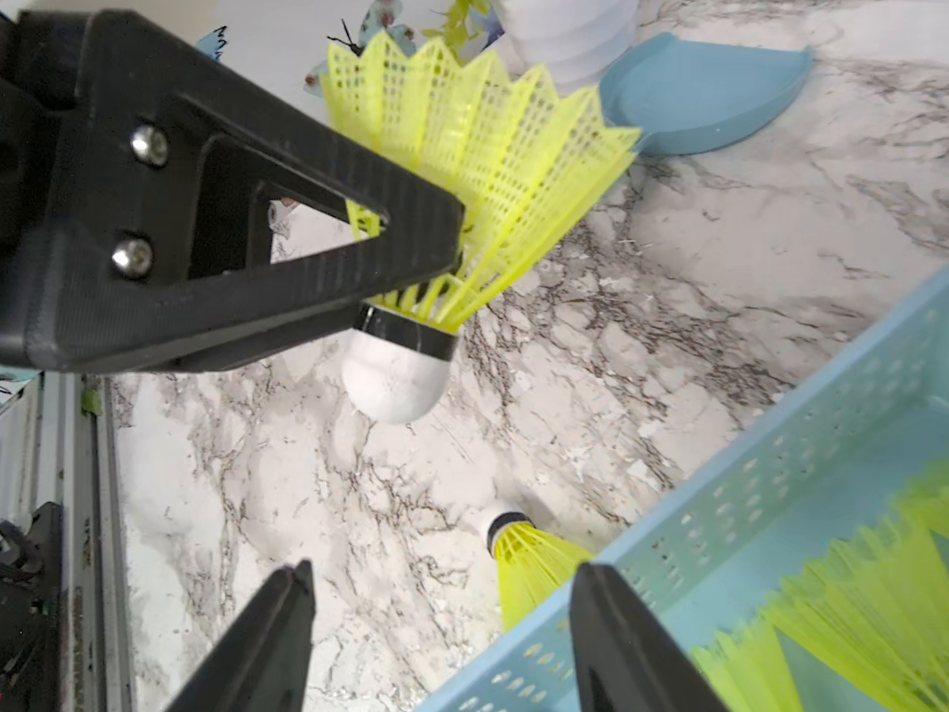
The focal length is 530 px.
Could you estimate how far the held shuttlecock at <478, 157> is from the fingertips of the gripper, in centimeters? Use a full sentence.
Right now, the held shuttlecock at <478, 157> is 8.5 cm from the gripper tips.

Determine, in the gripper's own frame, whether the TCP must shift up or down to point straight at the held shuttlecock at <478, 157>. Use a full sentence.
To aim directly at the held shuttlecock at <478, 157>, the end effector must shift, in its own frame, up.

